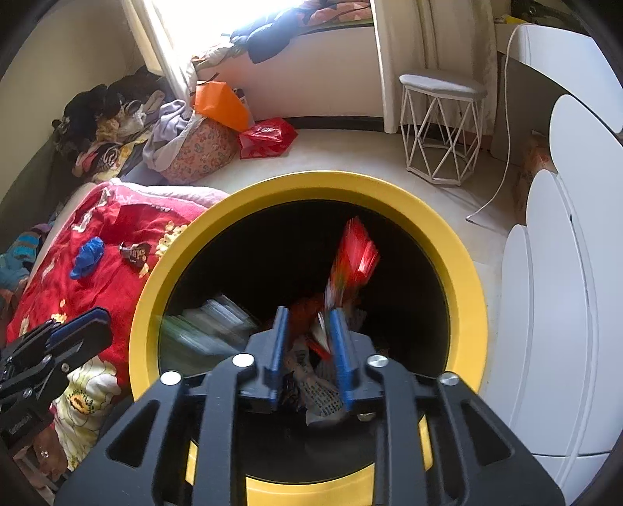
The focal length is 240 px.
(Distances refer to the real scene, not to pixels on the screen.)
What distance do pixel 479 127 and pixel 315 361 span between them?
0.96m

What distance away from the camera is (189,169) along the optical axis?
128.7 cm

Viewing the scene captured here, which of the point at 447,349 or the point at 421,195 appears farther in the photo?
the point at 421,195

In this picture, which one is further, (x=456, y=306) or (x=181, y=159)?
(x=181, y=159)

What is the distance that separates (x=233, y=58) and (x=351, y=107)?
84.0 cm

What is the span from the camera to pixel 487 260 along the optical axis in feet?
2.07

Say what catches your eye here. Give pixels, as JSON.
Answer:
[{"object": "red foil packet", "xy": [356, 253]}]

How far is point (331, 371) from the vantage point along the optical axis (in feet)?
1.01

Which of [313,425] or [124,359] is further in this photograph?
[313,425]

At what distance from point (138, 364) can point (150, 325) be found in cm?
3.9

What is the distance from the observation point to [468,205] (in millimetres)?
773

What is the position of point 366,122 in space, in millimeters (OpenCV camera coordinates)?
(326, -772, 1207)

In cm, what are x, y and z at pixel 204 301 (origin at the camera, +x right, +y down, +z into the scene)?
(-10.9, 4.7, 22.7)

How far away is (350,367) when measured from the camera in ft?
0.25

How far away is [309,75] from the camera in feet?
3.50

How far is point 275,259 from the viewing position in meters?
0.27

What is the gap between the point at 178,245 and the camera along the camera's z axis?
8.26 inches

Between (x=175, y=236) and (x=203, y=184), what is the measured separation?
1.25m
